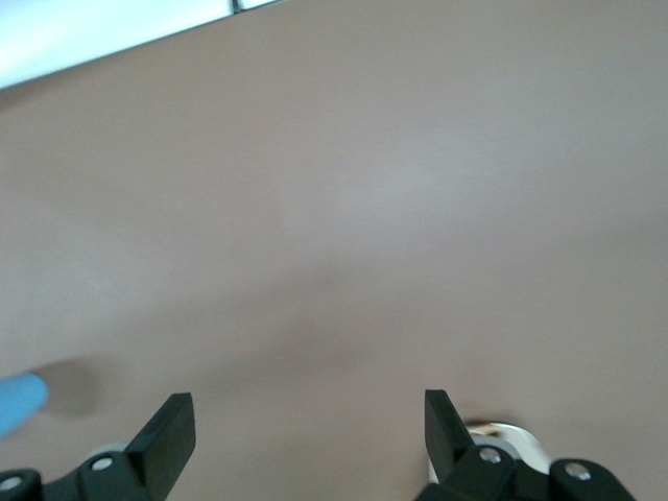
Point [539, 395] to point [457, 277], how far? Give it in mm. 195mm
Judging by depth only, is point [172, 422] nearer to the viewer than point [51, 108]? Yes or no? Yes
What's the range from the camera to point [448, 171]? Give it in mm. 529mm
Give me the direct distance from point [448, 171] to point [51, 108]. Give it in mm. 552mm
